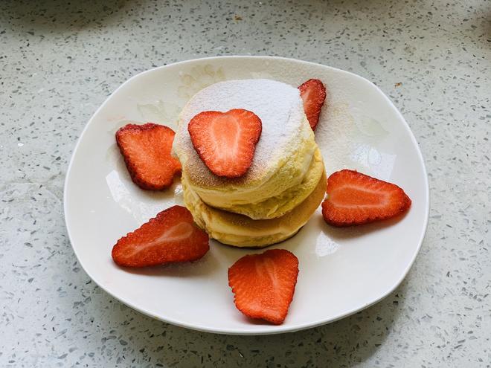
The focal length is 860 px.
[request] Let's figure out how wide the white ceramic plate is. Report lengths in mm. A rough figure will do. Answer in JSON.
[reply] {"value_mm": 199}
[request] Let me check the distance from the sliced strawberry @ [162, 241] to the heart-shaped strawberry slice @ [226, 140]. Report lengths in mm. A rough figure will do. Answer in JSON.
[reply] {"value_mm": 65}
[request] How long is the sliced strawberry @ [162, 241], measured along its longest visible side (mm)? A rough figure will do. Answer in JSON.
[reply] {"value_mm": 50}
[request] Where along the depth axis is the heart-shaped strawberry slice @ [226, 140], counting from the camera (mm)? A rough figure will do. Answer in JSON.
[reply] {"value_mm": 437}
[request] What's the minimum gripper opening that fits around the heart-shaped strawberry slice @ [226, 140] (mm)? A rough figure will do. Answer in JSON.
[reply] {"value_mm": 36}
